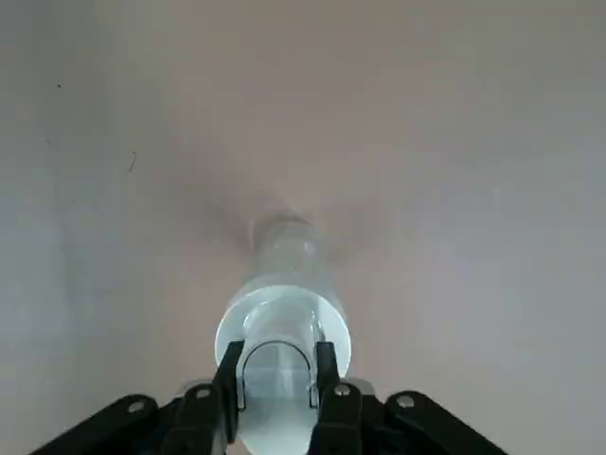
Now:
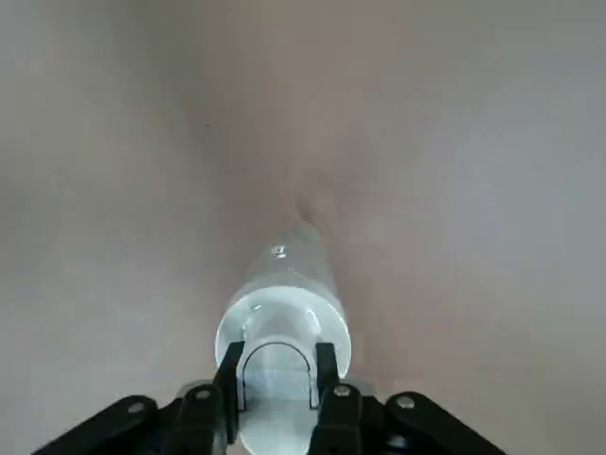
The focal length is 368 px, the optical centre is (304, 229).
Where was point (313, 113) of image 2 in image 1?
[177, 117]
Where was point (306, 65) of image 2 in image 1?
[185, 62]
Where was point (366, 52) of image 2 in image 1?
[257, 73]
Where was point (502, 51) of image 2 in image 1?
[407, 131]
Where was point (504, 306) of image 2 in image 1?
hidden
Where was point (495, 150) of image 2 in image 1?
[365, 234]
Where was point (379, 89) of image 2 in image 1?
[258, 119]
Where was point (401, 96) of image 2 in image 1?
[280, 135]
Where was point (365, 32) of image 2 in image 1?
[263, 51]
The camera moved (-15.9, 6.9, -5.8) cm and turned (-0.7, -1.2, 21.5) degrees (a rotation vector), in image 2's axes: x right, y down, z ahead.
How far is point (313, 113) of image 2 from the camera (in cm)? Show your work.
In image 1: (177, 117)
Lens distortion: small
Without the rotation = (177, 117) rotated by (0.7, 1.2, -21.5) degrees = (152, 166)
Disparity in x = 152 - 313 = -161 px
Pixels from centre = 152 - 304 = -152 px
Depth = (focal length × move right - pixels from centre × move ahead) / disparity = (368 × (-15.9) - (-152) × (-5.8)) / (-161) = (-5851.2 - 881.6) / (-161) = -6732.8 / (-161) = 41.8 cm
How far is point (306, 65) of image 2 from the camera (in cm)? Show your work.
In image 1: (185, 62)
Lens distortion: small
Without the rotation = (185, 62) rotated by (0.7, 1.2, -21.5) degrees = (139, 112)
Disparity in x = 139 - 306 = -167 px
Pixels from centre = 139 - 304 = -165 px
Depth = (focal length × move right - pixels from centre × move ahead) / disparity = (368 × (-15.9) - (-165) × (-5.8)) / (-167) = (-5851.2 - 957) / (-167) = -6808.2 / (-167) = 40.8 cm
